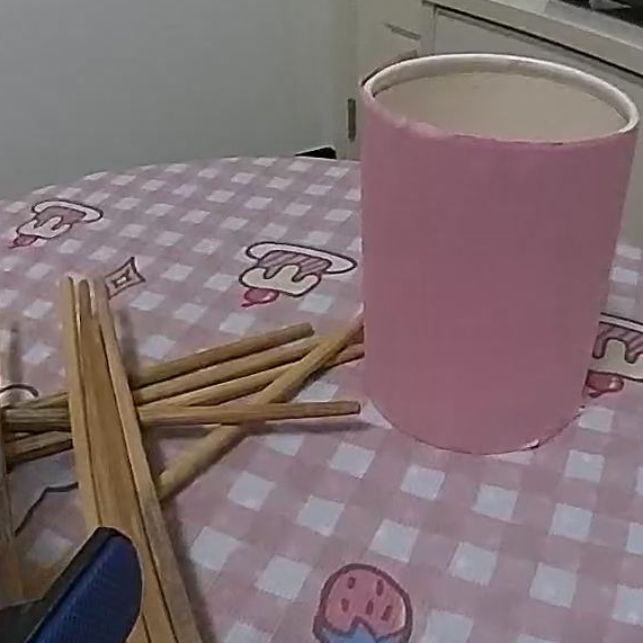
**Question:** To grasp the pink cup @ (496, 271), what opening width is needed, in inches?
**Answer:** 2.9 in, roughly.

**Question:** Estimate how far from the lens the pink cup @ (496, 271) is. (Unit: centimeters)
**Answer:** 18.1 cm or so.

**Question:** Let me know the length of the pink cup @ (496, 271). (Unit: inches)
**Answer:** I'd say 5.2 in.

